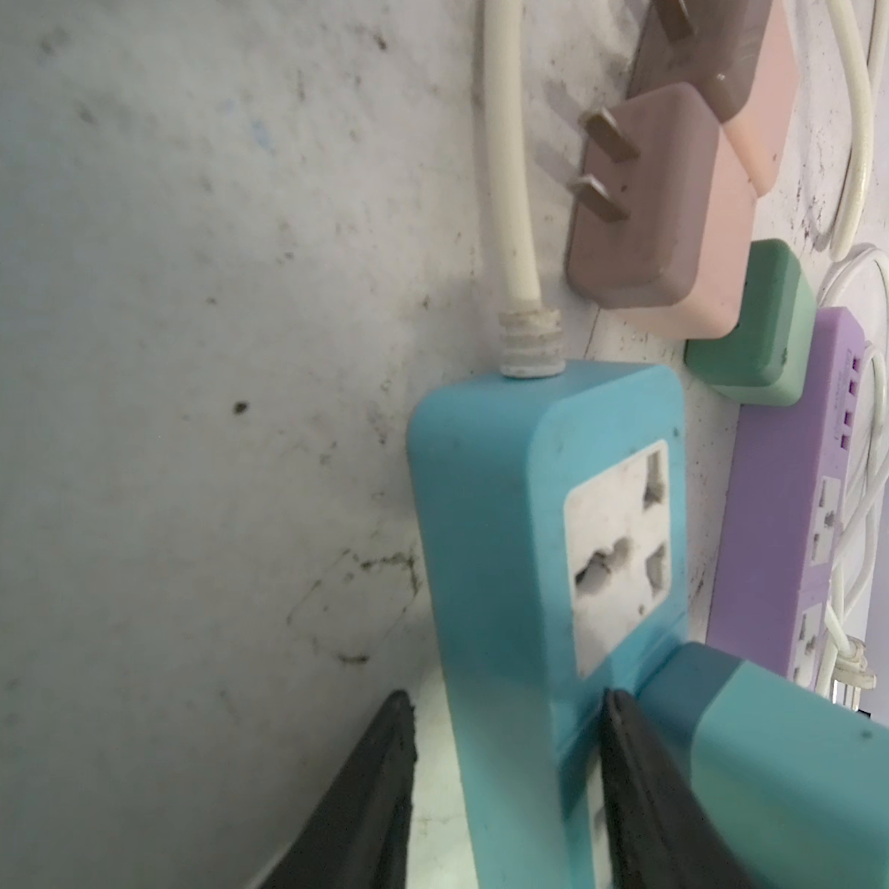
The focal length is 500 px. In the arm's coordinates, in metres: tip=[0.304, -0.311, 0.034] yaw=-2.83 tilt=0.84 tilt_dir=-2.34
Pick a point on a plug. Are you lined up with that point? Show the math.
Plug: at (664, 211)
Spot straight below the gripper: (508, 726)
Offset right in the picture ~ 0.039 m
Offset up in the picture ~ 0.094 m
Picture right, in the arm's axes = (cos(yaw), sin(yaw)) = (cos(-2.83), sin(-2.83)) = (-0.952, -0.307)
Picture up, in the arm's axes = (-sin(yaw), cos(yaw)) = (0.307, -0.952)
Move = offset right * picture right + offset up * picture up = 0.039 * (-0.952, -0.307) + 0.094 * (0.307, -0.952) = (-0.008, -0.101) m
New position = tip + move = (0.304, -0.311) + (-0.008, -0.101) = (0.296, -0.412) m
Distance to move = sqrt((-0.008)**2 + (-0.101)**2) = 0.101 m
Lined up (within 0.02 m)? 0.101 >= 0.02, so no
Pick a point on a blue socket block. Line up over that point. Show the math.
Blue socket block: at (506, 442)
Spot straight below the gripper: (508, 726)
Offset right in the picture ~ -0.007 m
Offset up in the picture ~ 0.052 m
Picture right, in the arm's axes = (cos(yaw), sin(yaw)) = (cos(-2.83), sin(-2.83)) = (-0.952, -0.307)
Picture up, in the arm's axes = (-sin(yaw), cos(yaw)) = (0.307, -0.952)
Move = offset right * picture right + offset up * picture up = -0.007 * (-0.952, -0.307) + 0.052 * (0.307, -0.952) = (0.023, -0.047) m
New position = tip + move = (0.304, -0.311) + (0.023, -0.047) = (0.327, -0.358) m
Distance to move = sqrt(0.023**2 + (-0.047)**2) = 0.052 m
Already lined up (within 0.02 m)? 0.052 >= 0.02, so no
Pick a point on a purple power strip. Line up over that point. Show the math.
Purple power strip: at (793, 442)
Spot straight below the gripper: (508, 726)
Offset right in the picture ~ 0.148 m
Offset up in the picture ~ 0.039 m
Picture right, in the arm's axes = (cos(yaw), sin(yaw)) = (cos(-2.83), sin(-2.83)) = (-0.952, -0.307)
Picture up, in the arm's axes = (-sin(yaw), cos(yaw)) = (0.307, -0.952)
Move = offset right * picture right + offset up * picture up = 0.148 * (-0.952, -0.307) + 0.039 * (0.307, -0.952) = (-0.129, -0.083) m
New position = tip + move = (0.304, -0.311) + (-0.129, -0.083) = (0.175, -0.394) m
Distance to move = sqrt((-0.129)**2 + (-0.083)**2) = 0.153 m
Already lined up (within 0.02 m)? 0.153 >= 0.02, so no
